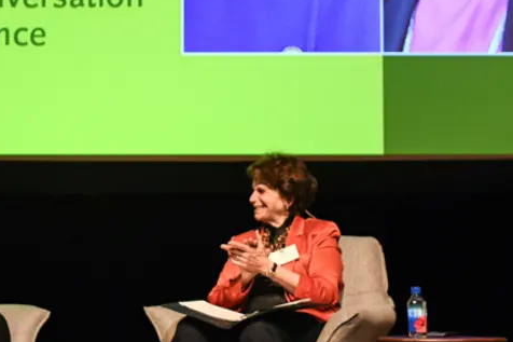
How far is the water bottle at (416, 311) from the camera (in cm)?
368.4
